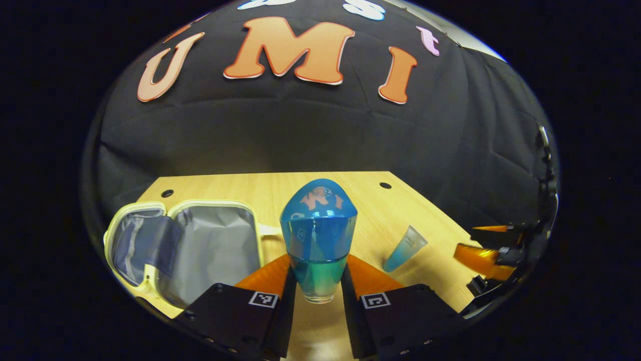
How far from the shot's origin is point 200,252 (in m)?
0.244

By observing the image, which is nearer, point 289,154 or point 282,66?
point 282,66

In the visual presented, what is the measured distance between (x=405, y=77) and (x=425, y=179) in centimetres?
65.3

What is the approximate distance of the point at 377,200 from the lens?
1.761 feet

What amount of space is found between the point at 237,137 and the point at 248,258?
430 millimetres

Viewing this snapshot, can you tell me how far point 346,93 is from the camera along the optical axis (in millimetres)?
466

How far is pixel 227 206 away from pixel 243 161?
274 mm

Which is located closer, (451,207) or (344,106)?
(344,106)

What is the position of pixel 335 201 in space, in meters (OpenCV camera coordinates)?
(0.009, 0.012, 0.088)

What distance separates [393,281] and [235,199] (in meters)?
0.482

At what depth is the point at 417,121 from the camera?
61.5 cm

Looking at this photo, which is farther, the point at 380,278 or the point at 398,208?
the point at 398,208

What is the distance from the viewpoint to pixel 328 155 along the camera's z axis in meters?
0.635

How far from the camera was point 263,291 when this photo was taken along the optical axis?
71 millimetres

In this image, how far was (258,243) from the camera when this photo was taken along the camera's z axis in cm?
26.0

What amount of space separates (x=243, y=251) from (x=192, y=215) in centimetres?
18.0

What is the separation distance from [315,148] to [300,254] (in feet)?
1.797

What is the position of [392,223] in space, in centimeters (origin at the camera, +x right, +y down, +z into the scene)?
(21.9, 13.5, 43.0)

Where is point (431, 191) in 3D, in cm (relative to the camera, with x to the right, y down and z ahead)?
(72.5, 5.7, 85.7)

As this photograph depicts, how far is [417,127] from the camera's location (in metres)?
0.636

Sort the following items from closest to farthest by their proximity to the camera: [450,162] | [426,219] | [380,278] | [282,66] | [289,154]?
[380,278]
[282,66]
[426,219]
[289,154]
[450,162]

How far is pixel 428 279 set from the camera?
0.803ft

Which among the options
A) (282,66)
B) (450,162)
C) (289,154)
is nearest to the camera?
(282,66)
